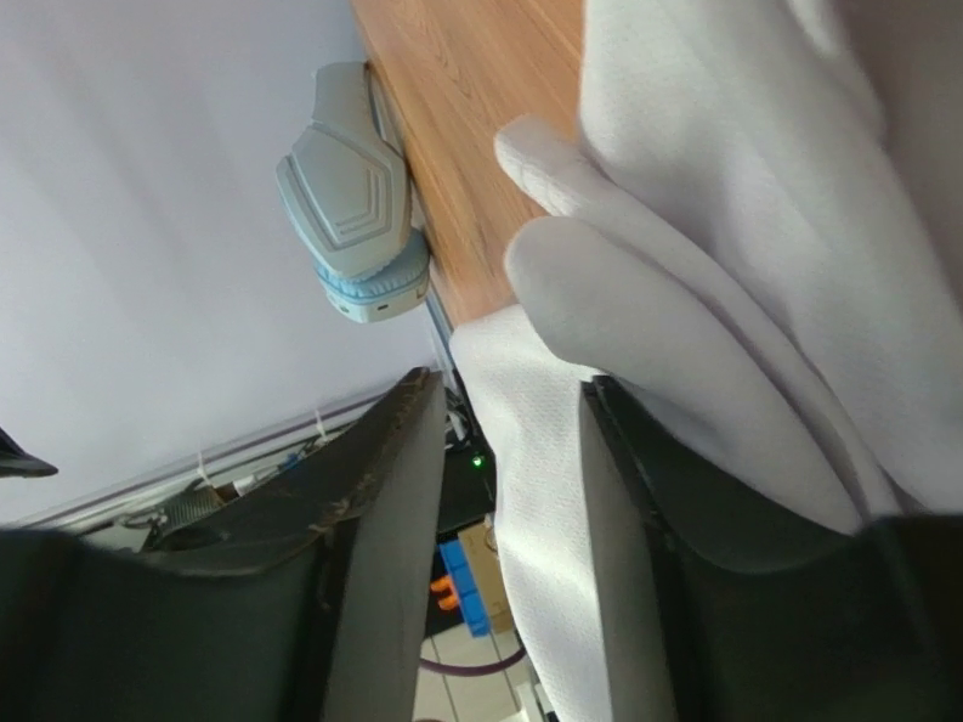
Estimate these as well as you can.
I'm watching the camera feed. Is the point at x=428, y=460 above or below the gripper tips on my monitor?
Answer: below
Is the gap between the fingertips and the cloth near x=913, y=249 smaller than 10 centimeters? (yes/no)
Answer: yes
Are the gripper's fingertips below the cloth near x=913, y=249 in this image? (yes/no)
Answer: yes
